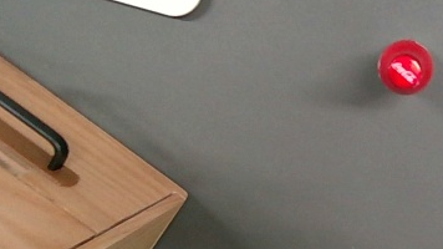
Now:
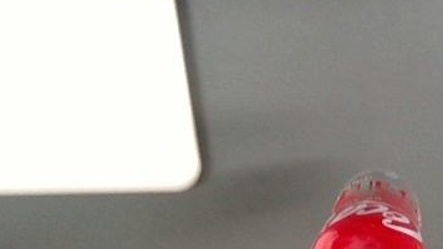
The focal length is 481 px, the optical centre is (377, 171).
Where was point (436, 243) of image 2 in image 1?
[400, 146]
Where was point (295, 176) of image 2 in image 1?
[286, 37]
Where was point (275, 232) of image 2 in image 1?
[250, 89]
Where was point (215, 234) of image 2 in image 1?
[192, 76]
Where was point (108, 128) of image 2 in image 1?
out of view
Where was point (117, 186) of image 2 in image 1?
out of view
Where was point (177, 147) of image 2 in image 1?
out of view
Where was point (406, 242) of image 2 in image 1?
moved
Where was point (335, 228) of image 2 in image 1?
moved
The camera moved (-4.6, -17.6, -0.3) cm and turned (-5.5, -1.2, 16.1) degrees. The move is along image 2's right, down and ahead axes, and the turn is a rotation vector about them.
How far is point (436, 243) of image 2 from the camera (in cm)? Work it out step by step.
In image 1: (400, 146)
Lens distortion: small
With the camera's turn undone = (400, 146) rotated by (5.5, 1.2, -16.1) degrees = (396, 93)
Shift in y = 93 - 243 = -150 px
Pixels from centre = 93 - 171 = -78 px
Depth = (focal length * move down - pixels from centre * move ahead) / shift = (481 * (-17.6) - (-78) * (-0.3)) / (-150) = (-8465.6 - 23.4) / (-150) = -8489 / (-150) = 56.6 cm
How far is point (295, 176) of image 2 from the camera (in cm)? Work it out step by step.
In image 1: (286, 37)
Lens distortion: small
With the camera's turn undone = (286, 37) rotated by (5.5, 1.2, -16.1) degrees = (253, 17)
Shift in y = 17 - 176 = -159 px
Pixels from centre = 17 - 171 = -154 px
Depth = (focal length * move down - pixels from centre * move ahead) / shift = (481 * (-17.6) - (-154) * (-0.3)) / (-159) = (-8465.6 - 46.2) / (-159) = -8511.8 / (-159) = 53.5 cm
